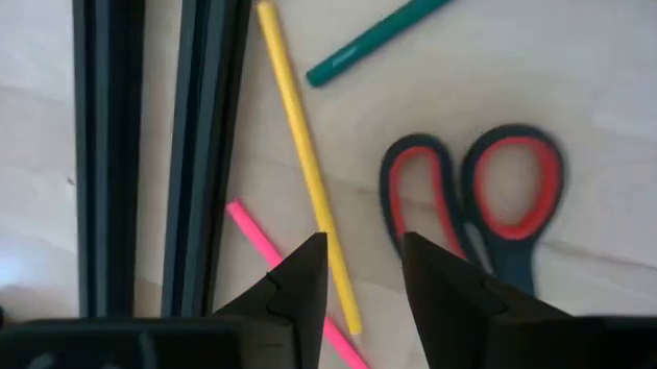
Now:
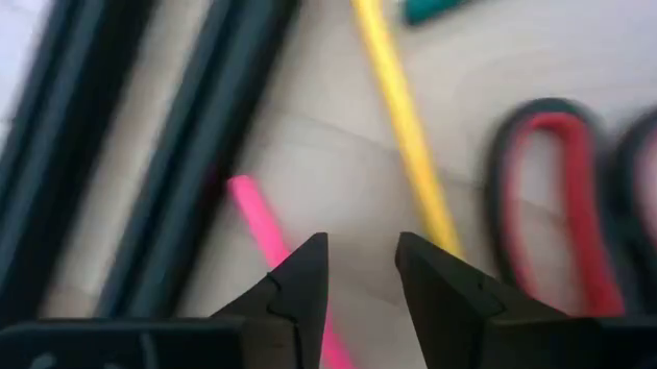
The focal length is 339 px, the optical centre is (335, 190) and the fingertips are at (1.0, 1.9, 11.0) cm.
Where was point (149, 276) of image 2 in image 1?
[188, 274]
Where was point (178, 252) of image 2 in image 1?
[202, 257]
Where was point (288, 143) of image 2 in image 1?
[253, 177]
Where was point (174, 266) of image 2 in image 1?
[201, 265]
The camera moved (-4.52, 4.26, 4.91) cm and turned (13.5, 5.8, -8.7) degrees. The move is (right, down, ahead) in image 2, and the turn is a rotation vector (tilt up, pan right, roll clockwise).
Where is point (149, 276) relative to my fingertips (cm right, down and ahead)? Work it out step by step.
Match in image 1: (188, 274)
Lens distortion: small
Corrected for the turn = (188, 274) rotated by (-13.5, -5.8, 8.7) degrees = (110, 343)
Parallax in y = 343 − 276 = 67 px
Pixels from centre = 343 − 190 = 153 px
Depth = (focal length × move down − pixels from centre × move ahead) / parallax = (339 × 4.26 − 153 × 4.91) / 67 = (1444.14 − 751.23) / 67 = 692.91 / 67 = 10.3 cm
Right of the camera = (x − centre x) × depth / focal length = (149 − 335) × 10.3 / 339 = -5.7 cm
Down from the camera = (y − centre y) × depth / focal length = (276 − 190) × 10.3 / 339 = 2.6 cm
From the fingertips = (right, down, depth) − fingertips = (-5.7, 2.6, 10.3) − (1.0, 1.9, 11.0) = (-6.7, 0.7, -0.7) cm
Between the fingers? no
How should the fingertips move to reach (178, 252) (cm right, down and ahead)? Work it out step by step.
Match in image 1: (202, 257)
Lens distortion: small
Corrected for the turn = (202, 257) rotated by (-13.5, -5.8, 8.7) degrees = (132, 324)
Parallax in y = 324 − 252 = 72 px
Pixels from centre = 324 − 190 = 134 px
Depth = (focal length × move down − pixels from centre × move ahead) / parallax = (339 × 4.26 − 134 × 4.91) / 72 = (1444.14 − 657.94) / 72 = 786.2 / 72 = 10.9 cm
Right of the camera = (x − centre x) × depth / focal length = (178 − 335) × 10.9 / 339 = -5.0 cm
Down from the camera = (y − centre y) × depth / focal length = (252 − 190) × 10.9 / 339 = 2.0 cm
From the fingertips = (right, down, depth) − fingertips = (-5.0, 2.0, 10.9) − (1.0, 1.9, 11.0) = (-6.0, 0.1, -0.1) cm
Between the fingers? no
